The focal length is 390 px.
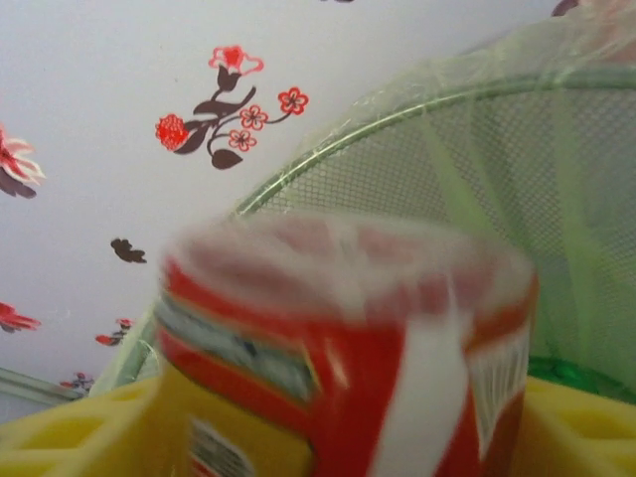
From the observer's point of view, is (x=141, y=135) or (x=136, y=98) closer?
(x=136, y=98)

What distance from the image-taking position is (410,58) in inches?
9.77

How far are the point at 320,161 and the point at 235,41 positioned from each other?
11.6 centimetres

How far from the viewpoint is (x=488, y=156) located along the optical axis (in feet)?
0.55

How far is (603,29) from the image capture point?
0.12 m

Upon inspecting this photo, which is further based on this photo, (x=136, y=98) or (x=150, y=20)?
(x=136, y=98)

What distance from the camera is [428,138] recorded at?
0.17 metres

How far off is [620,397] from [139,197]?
0.41m

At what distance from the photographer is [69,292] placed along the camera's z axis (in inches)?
18.46

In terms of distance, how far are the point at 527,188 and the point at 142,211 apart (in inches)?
12.60

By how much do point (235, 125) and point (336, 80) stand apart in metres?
0.08

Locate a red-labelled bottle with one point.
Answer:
(338, 349)

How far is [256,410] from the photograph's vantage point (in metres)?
0.07

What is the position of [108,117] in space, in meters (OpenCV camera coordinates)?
(-0.159, -0.091, 0.287)

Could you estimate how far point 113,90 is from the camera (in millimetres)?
270

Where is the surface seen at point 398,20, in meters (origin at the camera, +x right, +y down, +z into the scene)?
(0.047, -0.132, 0.232)

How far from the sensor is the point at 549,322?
0.852 ft

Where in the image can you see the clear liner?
(477, 60)

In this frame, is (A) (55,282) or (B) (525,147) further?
(A) (55,282)
